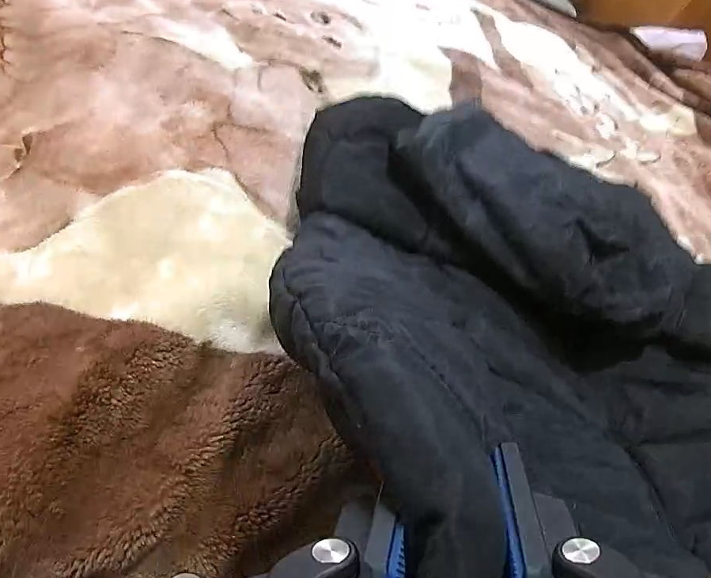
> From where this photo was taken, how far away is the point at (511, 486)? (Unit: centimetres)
Maybe 9.3 cm.
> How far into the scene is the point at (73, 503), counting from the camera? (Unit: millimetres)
Its depth is about 197 mm.
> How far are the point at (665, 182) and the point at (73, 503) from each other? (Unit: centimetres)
My estimate is 93.1 cm.
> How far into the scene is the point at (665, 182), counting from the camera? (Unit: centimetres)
The point at (665, 182) sits about 73.7 cm away.
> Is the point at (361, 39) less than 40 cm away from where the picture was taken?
Nope
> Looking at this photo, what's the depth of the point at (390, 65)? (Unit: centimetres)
Looks like 61.1 cm.
